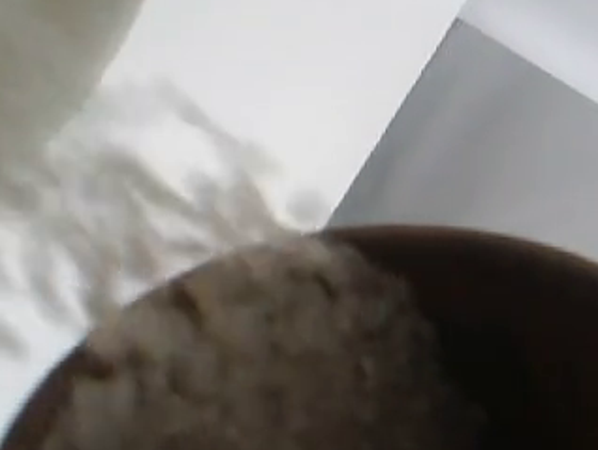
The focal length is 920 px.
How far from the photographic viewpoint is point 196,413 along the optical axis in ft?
0.318

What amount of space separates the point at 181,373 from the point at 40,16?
83 millimetres

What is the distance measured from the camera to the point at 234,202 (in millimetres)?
318

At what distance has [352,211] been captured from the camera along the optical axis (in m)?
0.441

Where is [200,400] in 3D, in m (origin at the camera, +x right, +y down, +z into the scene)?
(-0.010, 0.018, 0.097)

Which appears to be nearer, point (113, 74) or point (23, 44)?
point (23, 44)

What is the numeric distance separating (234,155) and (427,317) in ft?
0.647

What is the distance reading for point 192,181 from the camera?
0.960 ft

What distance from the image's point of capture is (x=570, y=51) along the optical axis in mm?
353

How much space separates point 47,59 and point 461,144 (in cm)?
28.9

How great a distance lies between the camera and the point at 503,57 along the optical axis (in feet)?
1.367

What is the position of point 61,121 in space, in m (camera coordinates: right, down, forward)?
(-0.039, -0.017, 0.158)

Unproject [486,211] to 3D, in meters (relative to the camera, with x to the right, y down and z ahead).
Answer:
(0.085, -0.006, 0.414)

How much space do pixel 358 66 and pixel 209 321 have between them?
239mm

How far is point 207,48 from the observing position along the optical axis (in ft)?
0.859

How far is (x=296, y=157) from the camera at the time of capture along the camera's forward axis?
33.4 centimetres

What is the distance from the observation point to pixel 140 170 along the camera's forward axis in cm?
27.1

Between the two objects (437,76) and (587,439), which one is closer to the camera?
(587,439)

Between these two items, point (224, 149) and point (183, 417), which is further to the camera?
point (224, 149)

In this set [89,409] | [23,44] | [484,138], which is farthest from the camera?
[484,138]

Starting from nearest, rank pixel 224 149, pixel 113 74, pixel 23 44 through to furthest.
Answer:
pixel 23 44 < pixel 113 74 < pixel 224 149

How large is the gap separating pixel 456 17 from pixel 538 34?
37 mm

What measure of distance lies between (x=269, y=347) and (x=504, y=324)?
29 millimetres
